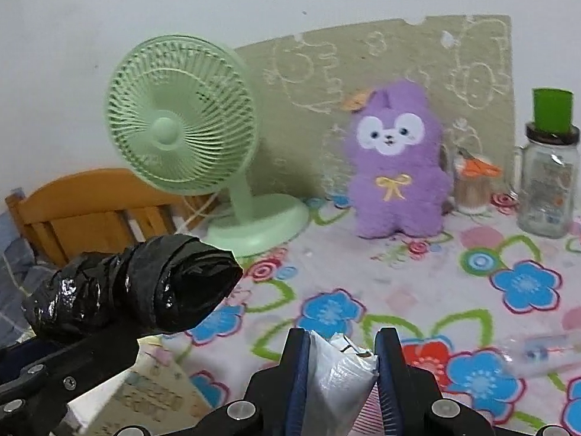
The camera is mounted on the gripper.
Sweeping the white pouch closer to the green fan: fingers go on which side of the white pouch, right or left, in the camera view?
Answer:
right
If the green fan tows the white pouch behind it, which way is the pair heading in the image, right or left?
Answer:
left
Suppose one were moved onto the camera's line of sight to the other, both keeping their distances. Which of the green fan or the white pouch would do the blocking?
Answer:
the white pouch
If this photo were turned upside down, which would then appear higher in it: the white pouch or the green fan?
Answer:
the white pouch
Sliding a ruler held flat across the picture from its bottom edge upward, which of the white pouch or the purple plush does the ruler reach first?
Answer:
the white pouch
